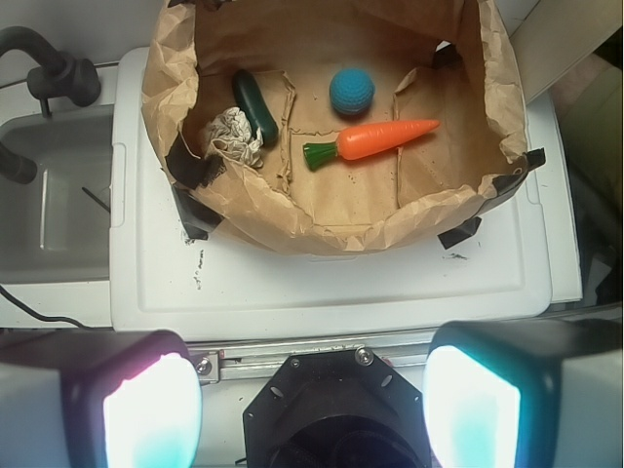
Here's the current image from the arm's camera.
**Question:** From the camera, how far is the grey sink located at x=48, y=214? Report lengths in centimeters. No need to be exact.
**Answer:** Close to 32 cm.

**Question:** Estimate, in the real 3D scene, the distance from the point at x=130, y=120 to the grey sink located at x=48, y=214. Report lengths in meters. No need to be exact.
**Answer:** Approximately 0.13 m.

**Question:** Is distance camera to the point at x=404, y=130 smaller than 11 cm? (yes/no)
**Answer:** No.

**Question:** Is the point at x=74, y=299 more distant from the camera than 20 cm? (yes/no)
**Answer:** Yes.

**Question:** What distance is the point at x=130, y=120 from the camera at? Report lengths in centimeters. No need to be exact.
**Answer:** Around 32 cm.

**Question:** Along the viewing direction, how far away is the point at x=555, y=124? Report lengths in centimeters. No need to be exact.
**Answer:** Its depth is about 31 cm.

